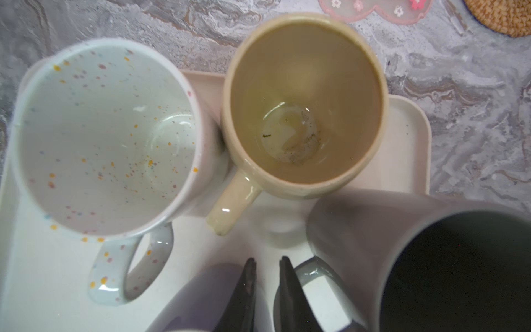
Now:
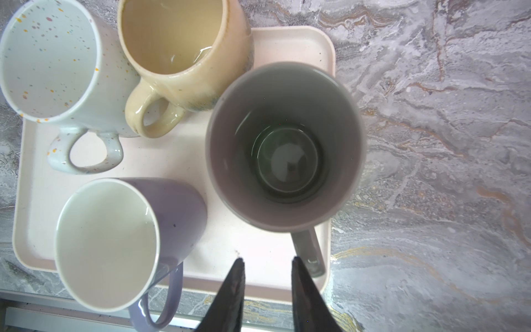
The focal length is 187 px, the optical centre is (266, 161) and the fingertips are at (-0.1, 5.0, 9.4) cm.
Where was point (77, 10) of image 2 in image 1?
[157, 66]
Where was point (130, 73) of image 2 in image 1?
[220, 157]
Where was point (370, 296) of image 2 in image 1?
out of view
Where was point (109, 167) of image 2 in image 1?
[160, 268]
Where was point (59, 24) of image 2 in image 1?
[114, 73]
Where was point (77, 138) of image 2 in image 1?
[134, 251]
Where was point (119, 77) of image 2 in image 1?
[208, 166]
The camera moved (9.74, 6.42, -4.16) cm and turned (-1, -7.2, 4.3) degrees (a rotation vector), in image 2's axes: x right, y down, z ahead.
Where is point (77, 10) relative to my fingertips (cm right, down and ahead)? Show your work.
Same point in image 1: (157, 66)
Lens distortion: small
Corrected for the turn = (157, 66) rotated by (1, 7.2, -4.3) degrees = (179, 75)
Shift in x = 179 - 77 = 102 px
Pixels from centre = 179 - 266 = -87 px
Depth = (focal length * move right - pixels from centre * move ahead) / shift = (187 * 9.74 - (-87) * (-4.16)) / 102 = (1821.38 - 361.92) / 102 = 1459.46 / 102 = 14.3 cm
Right of the camera ≈ -14.6 cm
Down from the camera ≈ -10.9 cm
From the fingertips = (right, down, depth) - fingertips = (-14.6, -10.9, 14.3) - (-0.1, 5.0, 9.4) = (-14.5, -15.9, 4.9) cm
Would closing now pinch that exact spot? no
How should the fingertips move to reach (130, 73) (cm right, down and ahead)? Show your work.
Same point in image 1: (220, 157)
Lens distortion: small
Corrected for the turn = (220, 157) rotated by (1, 7.2, -4.3) degrees = (244, 156)
Shift in x = 244 - 130 = 114 px
Pixels from centre = 244 - 266 = -22 px
Depth = (focal length * move right - pixels from centre * move ahead) / shift = (187 * 9.74 - (-22) * (-4.16)) / 114 = (1821.38 - 91.52) / 114 = 1729.86 / 114 = 15.2 cm
Right of the camera ≈ -11.1 cm
Down from the camera ≈ -6.8 cm
From the fingertips = (right, down, depth) - fingertips = (-11.1, -6.8, 15.2) - (-0.1, 5.0, 9.4) = (-11.0, -11.8, 5.8) cm
Would closing now pinch that exact spot? no
